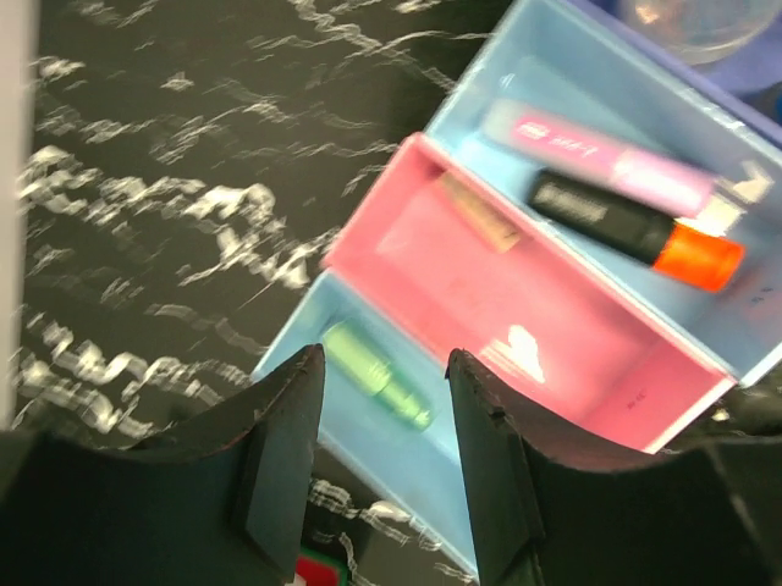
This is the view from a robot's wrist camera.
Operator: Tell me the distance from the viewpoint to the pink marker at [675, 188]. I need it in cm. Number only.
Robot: 23.1
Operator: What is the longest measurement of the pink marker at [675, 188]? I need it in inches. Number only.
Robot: 4.7
